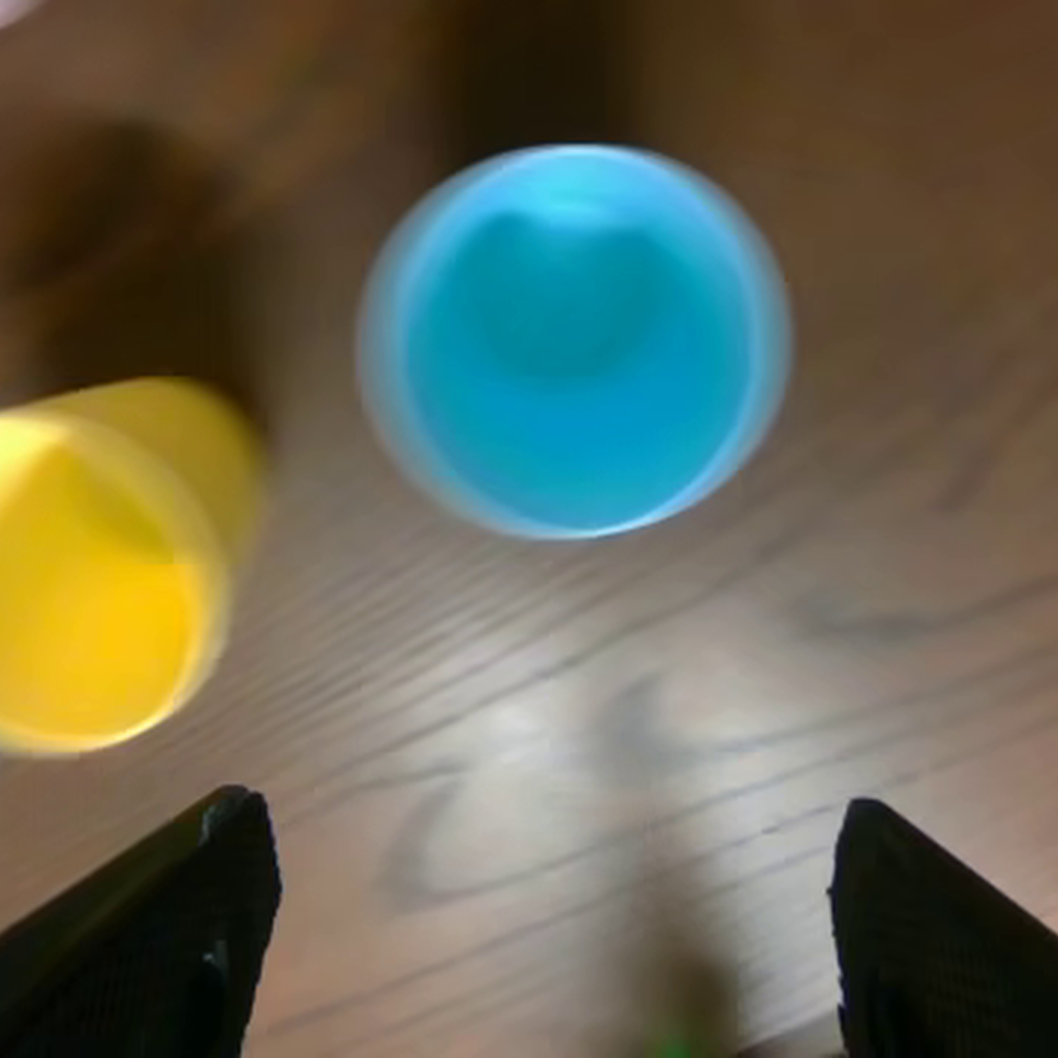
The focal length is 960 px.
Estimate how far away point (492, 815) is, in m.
0.321
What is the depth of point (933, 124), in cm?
24.6
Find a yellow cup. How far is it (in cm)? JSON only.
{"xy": [42, 542], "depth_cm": 24.9}
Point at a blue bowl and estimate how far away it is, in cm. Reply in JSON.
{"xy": [571, 318], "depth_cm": 25.8}
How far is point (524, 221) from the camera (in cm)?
24.8
